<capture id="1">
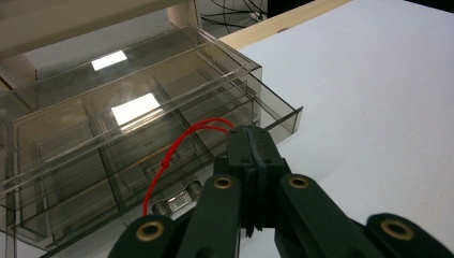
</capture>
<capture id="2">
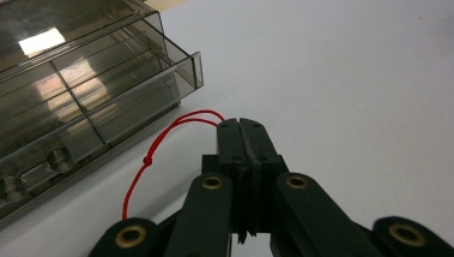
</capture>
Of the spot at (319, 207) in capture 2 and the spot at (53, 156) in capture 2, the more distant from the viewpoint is the spot at (53, 156) in capture 2.
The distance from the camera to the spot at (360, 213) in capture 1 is 0.221 m.
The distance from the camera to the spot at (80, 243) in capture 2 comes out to 0.191 m.
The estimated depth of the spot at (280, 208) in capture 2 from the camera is 0.069 m.
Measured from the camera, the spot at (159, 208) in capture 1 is 0.148 m away.
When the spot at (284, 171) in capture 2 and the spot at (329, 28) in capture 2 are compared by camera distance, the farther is the spot at (329, 28) in capture 2.
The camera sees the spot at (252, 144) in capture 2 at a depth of 0.091 m.
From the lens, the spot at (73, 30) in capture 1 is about 1.561 m away.
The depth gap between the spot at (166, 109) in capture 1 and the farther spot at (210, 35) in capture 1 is 0.073 m.
